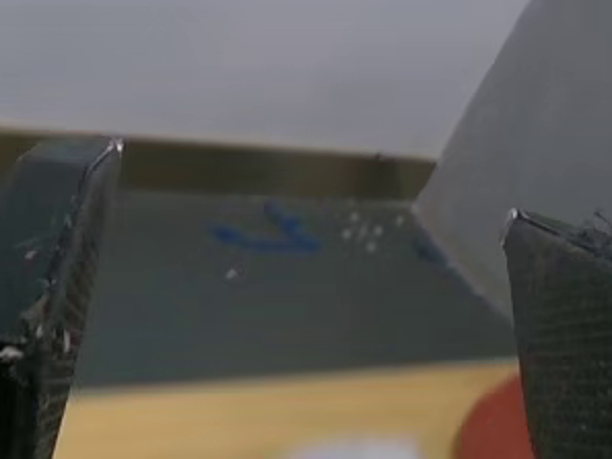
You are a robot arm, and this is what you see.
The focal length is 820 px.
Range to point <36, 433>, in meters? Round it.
0.07
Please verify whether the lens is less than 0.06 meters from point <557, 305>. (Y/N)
N
